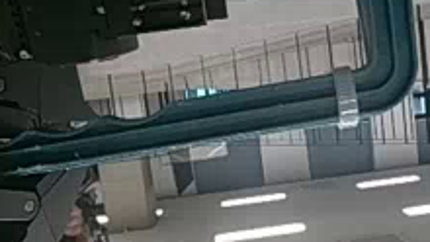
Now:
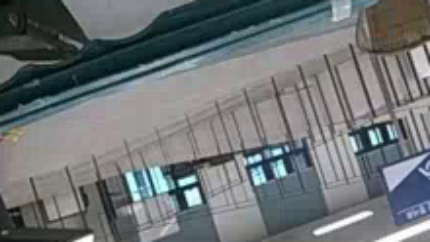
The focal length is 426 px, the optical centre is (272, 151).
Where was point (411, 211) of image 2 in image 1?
out of view
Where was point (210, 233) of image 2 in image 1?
[255, 163]
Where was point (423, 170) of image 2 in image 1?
out of view
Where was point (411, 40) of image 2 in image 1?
out of view
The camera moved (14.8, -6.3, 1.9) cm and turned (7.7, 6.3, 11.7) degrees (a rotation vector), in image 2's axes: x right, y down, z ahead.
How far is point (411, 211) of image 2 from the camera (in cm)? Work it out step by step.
Match in image 1: out of view, so can't triangulate
Depth ≈ 379.6 cm
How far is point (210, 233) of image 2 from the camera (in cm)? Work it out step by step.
Match in image 1: (255, 163)
Lens distortion: small
Without the rotation = (255, 163) rotated by (-7.7, -6.3, -11.7) degrees = (216, 229)
Shift in x = 216 − 210 = 6 px, too small to triangulate
Depth ≈ 791.8 cm
